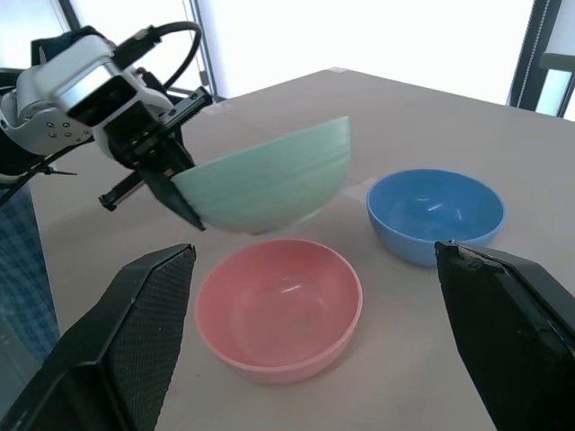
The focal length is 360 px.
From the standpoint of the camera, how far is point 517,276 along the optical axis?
0.070 meters

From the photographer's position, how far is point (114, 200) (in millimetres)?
294

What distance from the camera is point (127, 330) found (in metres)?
0.062

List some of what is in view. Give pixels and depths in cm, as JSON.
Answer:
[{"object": "pink bowl", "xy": [279, 311], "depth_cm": 31.3}, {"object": "blue bowl", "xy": [436, 215], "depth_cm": 39.7}, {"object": "green bowl", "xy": [269, 184], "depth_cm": 23.1}]

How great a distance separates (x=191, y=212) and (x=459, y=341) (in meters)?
0.201

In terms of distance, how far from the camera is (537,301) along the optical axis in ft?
0.211

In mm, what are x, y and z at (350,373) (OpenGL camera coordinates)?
(53, -124, -277)

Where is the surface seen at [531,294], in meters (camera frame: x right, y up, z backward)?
(0.047, -0.015, -0.066)

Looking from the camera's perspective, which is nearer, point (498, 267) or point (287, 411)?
point (498, 267)

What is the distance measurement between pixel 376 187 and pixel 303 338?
0.180 metres

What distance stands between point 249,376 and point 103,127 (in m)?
0.201

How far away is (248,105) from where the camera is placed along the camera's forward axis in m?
0.792

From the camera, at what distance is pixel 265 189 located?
0.763 feet

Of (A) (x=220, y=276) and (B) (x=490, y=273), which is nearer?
(B) (x=490, y=273)

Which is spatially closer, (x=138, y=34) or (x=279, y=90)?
(x=138, y=34)

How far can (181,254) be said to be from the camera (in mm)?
92

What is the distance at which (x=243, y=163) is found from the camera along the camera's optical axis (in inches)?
8.79

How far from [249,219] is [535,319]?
20.0cm
